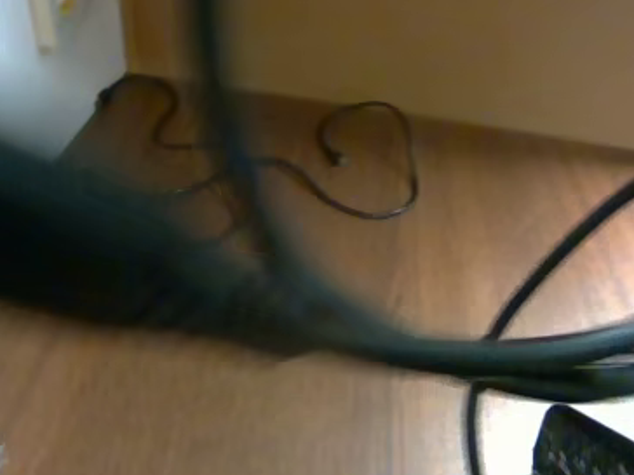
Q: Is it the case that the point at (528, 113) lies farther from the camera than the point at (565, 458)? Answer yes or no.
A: yes
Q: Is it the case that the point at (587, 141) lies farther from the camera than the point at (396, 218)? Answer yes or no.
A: yes
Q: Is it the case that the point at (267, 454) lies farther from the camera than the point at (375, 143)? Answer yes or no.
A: no
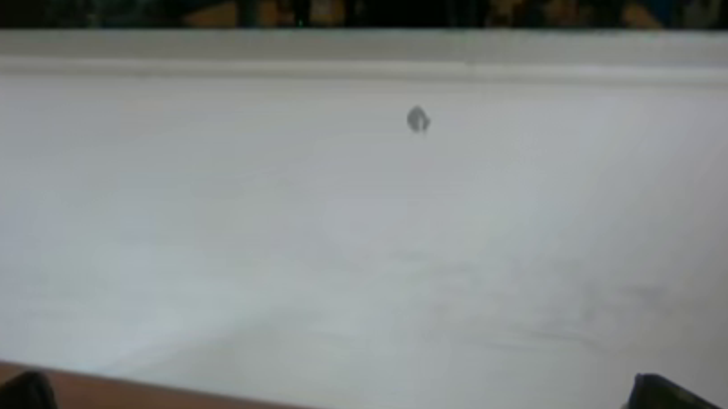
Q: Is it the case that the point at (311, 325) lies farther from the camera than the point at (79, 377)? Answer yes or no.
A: no
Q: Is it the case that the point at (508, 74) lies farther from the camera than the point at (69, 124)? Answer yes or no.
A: no
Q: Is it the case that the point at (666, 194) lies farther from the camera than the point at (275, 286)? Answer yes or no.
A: no
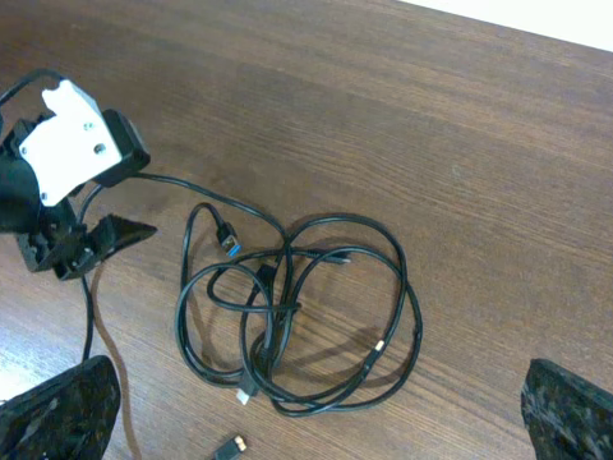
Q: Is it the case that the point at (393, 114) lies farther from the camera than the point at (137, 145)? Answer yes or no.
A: yes
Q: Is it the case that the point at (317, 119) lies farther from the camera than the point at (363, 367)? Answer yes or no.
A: yes
